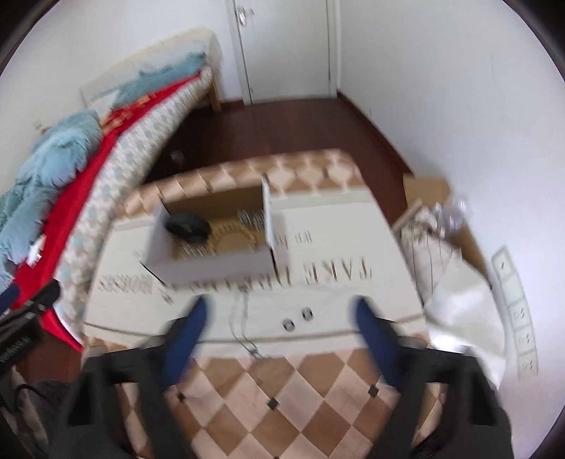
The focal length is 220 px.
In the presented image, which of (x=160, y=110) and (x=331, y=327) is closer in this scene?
(x=331, y=327)

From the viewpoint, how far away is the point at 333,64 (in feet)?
5.069

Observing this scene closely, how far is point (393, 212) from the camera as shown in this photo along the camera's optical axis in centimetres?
94.1

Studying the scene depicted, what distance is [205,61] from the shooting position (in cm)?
132.3

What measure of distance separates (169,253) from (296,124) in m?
1.508

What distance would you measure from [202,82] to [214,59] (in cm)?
51.1

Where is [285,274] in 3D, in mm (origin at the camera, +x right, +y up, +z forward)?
(7, -48, 306)

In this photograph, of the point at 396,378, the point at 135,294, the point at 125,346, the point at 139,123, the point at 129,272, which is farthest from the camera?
the point at 139,123

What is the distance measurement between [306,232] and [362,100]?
5.296 ft

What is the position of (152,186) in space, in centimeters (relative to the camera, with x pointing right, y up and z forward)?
(-32.2, 13.4, 46.4)

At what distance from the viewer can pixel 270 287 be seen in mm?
296

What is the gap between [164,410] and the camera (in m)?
0.041

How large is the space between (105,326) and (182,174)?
3.875 ft

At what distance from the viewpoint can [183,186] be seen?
0.445m

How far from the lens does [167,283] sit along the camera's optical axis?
0.298 m

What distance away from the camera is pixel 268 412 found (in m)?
0.199

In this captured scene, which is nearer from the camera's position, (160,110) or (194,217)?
(194,217)
